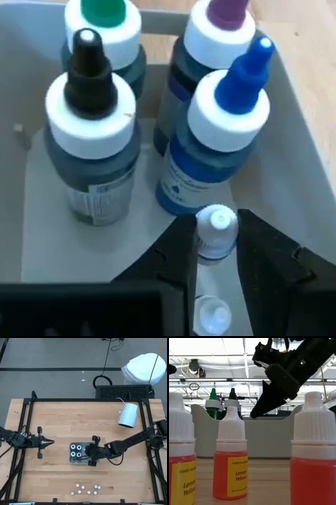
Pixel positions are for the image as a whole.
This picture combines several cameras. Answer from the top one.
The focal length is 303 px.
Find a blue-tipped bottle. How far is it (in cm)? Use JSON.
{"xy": [219, 140], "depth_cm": 10.7}
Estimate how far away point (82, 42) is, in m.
0.07
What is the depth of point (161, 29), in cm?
15.4
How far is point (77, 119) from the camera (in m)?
0.09
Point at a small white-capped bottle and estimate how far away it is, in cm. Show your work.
Position in the image: (215, 229)
Opposite edges: (216, 204), (219, 261)
Span in pixels = √((219 − 216)² + (261 − 204)²) = 57 px
Physical span ≈ 1.9 cm
Distance from the camera = focal length × physical span ÷ span in pixels = 303 × 1.9 ÷ 57 = 10.1 cm
